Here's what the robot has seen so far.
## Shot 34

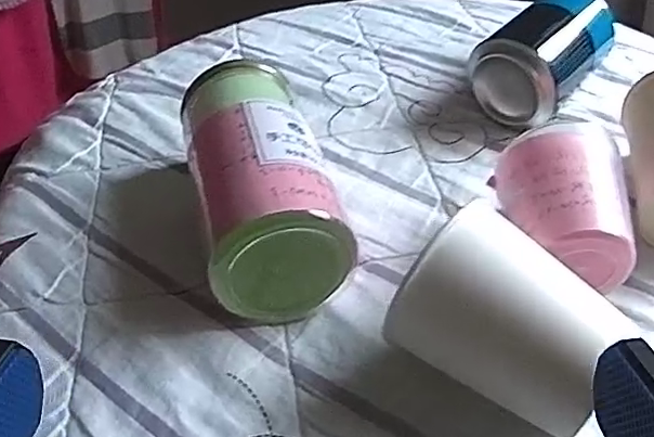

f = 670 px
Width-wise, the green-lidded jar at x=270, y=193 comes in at 0.058 m.
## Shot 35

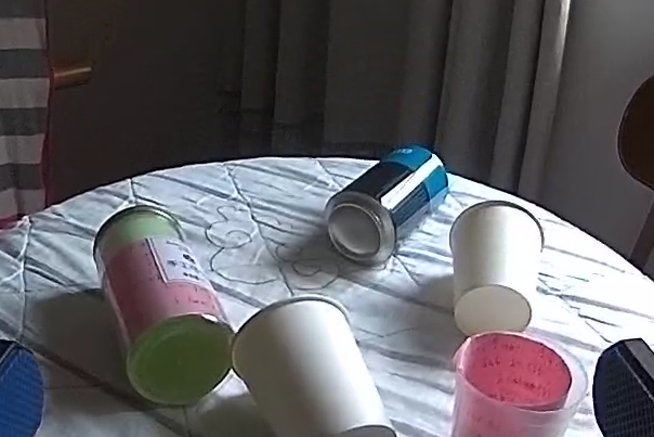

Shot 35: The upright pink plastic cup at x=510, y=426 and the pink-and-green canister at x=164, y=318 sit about 0.188 m from each other.
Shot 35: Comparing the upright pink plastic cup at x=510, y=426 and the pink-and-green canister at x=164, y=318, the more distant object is the pink-and-green canister.
